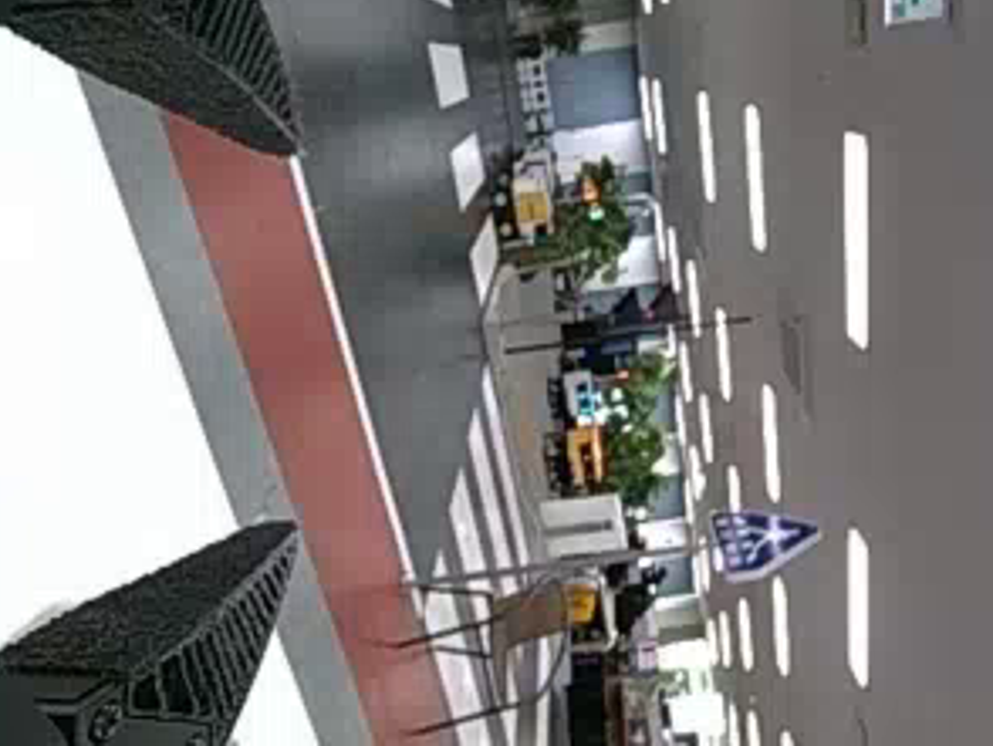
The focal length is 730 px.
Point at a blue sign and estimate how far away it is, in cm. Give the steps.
Location: (765, 538)
Edges: (722, 549), (820, 538)
Size in the image = √((820 − 722)² + (549 − 538)²) = 99 px
Physical size ≈ 45.4 cm
Distance from the camera = focal length × physical size / size in the image = 730 × 45.4 / 99 = 334.8 cm
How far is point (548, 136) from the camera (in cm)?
1445.4
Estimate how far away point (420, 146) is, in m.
5.404
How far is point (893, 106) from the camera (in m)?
3.539
